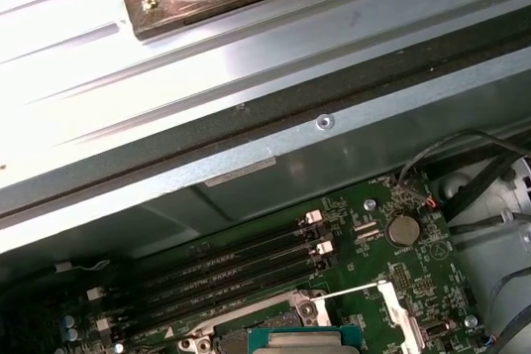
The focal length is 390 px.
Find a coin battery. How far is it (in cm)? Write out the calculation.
Location: (400, 229)
Endpoints: (386, 231), (420, 231)
Apparent size = 420 - 386 = 34 px
True size ≈ 2.2 cm
Distance = focal length · true size / apparent size = 390 · 2.2 / 34 = 25.2 cm
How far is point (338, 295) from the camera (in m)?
0.260
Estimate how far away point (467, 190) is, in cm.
27.2
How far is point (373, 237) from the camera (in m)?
0.262
